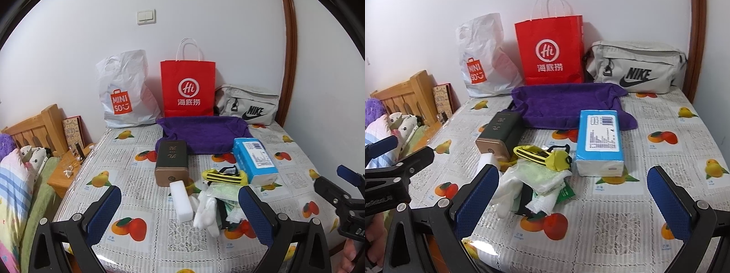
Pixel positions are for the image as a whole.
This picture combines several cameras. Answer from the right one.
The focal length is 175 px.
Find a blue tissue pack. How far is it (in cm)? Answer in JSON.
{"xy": [599, 141], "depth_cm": 33.9}
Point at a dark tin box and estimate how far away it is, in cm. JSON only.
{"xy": [500, 133], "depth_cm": 37.1}
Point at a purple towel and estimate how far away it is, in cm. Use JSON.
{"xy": [570, 105], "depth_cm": 56.2}
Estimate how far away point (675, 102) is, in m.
0.548
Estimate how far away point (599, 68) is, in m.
0.617
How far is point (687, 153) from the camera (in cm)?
35.5
